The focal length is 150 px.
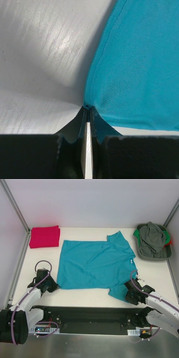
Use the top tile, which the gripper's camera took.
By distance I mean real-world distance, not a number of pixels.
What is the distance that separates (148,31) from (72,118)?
115 millimetres

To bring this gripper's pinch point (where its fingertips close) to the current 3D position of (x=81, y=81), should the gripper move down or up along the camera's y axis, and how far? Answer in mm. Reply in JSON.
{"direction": "up", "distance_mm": 27}

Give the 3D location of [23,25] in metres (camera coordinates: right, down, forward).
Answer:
(-0.044, -0.043, 0.100)

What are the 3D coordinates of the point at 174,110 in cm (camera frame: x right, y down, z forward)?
(12.8, 3.2, 22.3)

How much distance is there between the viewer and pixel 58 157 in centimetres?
3.4

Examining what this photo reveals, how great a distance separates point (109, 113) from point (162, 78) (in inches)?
3.12

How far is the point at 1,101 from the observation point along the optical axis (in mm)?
116

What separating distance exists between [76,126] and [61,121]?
6.4 cm

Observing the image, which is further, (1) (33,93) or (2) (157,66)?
(2) (157,66)

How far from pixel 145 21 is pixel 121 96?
3.07 inches

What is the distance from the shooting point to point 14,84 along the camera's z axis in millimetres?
114

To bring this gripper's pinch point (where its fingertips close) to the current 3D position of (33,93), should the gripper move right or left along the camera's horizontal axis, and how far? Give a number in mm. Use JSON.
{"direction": "left", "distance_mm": 44}

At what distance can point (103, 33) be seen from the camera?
0.128 m

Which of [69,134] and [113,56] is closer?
[69,134]

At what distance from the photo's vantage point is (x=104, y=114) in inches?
6.48

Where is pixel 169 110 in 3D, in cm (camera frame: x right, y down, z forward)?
(11.8, 3.2, 21.8)

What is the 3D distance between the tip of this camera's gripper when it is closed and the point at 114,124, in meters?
0.051

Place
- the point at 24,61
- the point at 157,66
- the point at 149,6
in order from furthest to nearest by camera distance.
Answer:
the point at 157,66 > the point at 149,6 > the point at 24,61

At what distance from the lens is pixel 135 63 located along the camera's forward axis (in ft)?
0.505

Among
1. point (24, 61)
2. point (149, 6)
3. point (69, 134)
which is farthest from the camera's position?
point (149, 6)

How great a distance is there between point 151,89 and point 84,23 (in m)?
0.116

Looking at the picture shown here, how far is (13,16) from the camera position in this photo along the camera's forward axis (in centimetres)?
9.5

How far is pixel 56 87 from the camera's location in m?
0.132

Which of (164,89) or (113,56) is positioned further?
(164,89)

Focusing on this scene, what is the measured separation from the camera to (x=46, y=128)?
14.8 cm

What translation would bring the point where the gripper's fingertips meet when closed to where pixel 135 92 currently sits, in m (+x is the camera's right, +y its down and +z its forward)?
(0.056, -0.016, 0.023)
